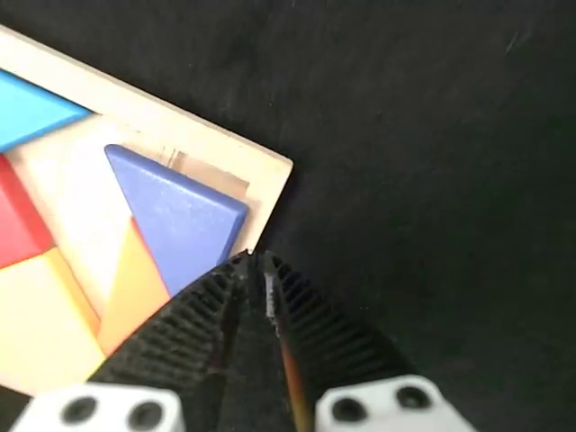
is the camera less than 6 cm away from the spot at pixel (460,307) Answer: no
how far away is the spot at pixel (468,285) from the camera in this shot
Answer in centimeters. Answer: 14.4 cm
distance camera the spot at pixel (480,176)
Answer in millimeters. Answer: 131 mm
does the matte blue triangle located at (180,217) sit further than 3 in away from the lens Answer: yes
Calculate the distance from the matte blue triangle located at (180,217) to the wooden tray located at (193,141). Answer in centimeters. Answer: 2.3 cm
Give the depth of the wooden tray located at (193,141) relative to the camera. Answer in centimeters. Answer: 12.1 cm
